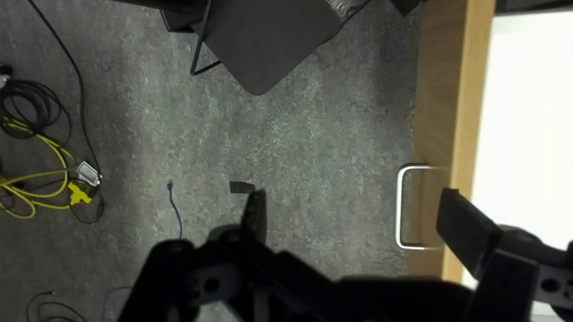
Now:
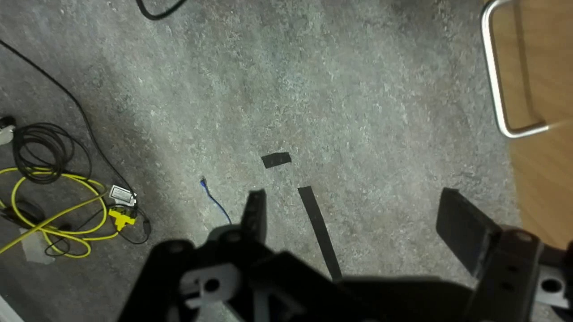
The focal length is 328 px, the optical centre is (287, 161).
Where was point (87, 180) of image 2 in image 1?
[59, 148]
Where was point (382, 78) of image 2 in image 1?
[352, 151]
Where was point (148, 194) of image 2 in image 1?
[113, 180]
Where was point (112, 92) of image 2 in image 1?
[116, 80]
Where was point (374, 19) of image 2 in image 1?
[359, 102]
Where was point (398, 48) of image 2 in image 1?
[372, 132]
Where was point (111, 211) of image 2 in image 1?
[71, 184]
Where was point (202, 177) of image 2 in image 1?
[170, 181]
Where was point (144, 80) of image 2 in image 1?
[150, 80]
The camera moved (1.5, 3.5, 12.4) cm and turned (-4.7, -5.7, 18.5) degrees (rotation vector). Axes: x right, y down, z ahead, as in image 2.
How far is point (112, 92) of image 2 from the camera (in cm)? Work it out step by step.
Same point in image 1: (116, 80)
Lens distortion: small
With the camera's turn undone = (116, 80) rotated by (4.7, 5.7, -18.5) degrees = (133, 108)
Parallax in x = 133 - 112 = 21 px
Pixels from centre = 133 - 287 = -154 px
Depth = (focal length * move right - pixels from centre * move ahead) / parallax = (328 * 1.5 - (-154) * 12.4) / 21 = (492 - (-1909.6)) / 21 = 2401.6 / 21 = 114.4 cm
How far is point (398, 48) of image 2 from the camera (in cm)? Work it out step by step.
Same point in image 1: (372, 132)
Lens distortion: small
With the camera's turn undone = (372, 132) rotated by (4.7, 5.7, -18.5) degrees = (390, 72)
Parallax in y = 72 - 48 = 24 px
Pixels from centre = 72 - 161 = -89 px
Depth = (focal length * move down - pixels from centre * move ahead) / parallax = (328 * 3.5 - (-89) * 12.4) / 24 = (1148 - (-1103.6)) / 24 = 2251.6 / 24 = 93.8 cm
